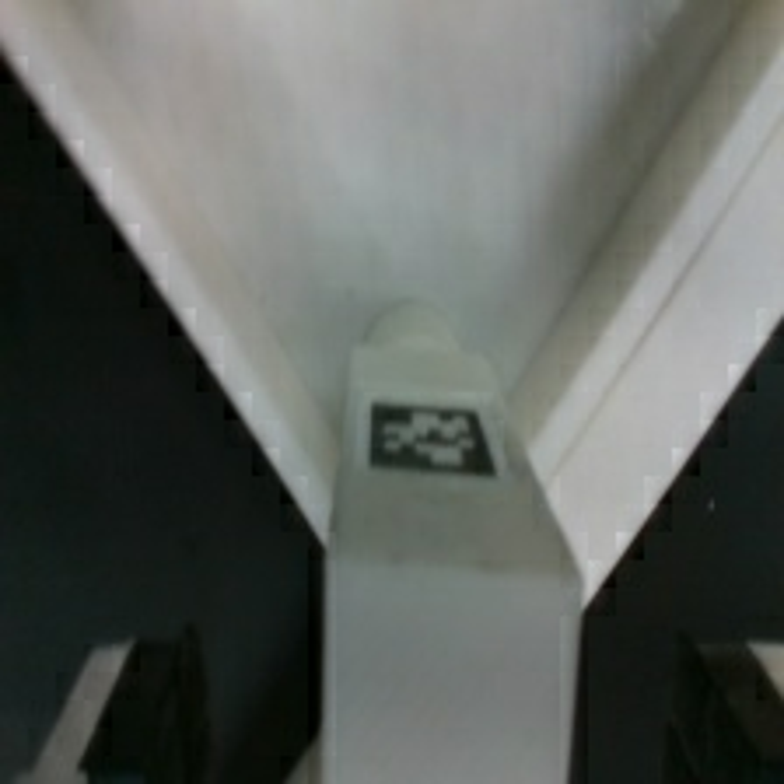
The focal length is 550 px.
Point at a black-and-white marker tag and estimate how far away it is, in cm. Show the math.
Pixel: (400, 435)
Edge pixels: (374, 435), (485, 443)
Size in pixels = √((485 − 374)² + (443 − 435)²) = 111 px
True size ≈ 2.0 cm
Depth = focal length × true size ÷ size in pixels = 550 × 2.0 ÷ 111 = 9.9 cm
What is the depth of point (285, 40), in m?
0.14
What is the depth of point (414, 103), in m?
0.15
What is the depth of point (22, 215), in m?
0.15
